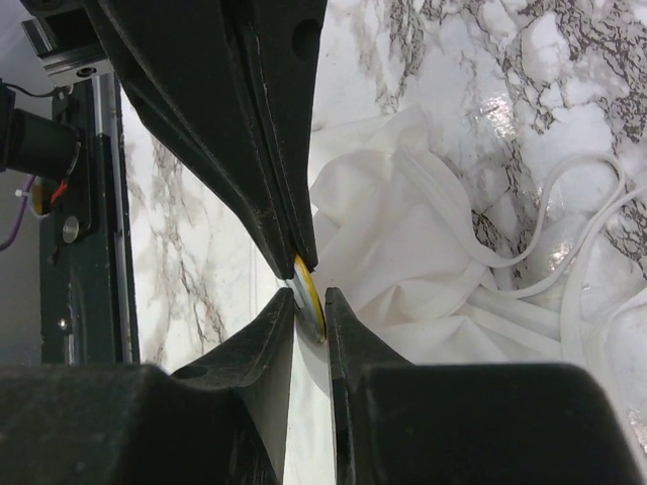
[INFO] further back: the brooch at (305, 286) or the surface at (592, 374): the surface at (592, 374)
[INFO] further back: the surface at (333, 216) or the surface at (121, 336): the surface at (121, 336)
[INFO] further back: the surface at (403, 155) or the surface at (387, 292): the surface at (403, 155)
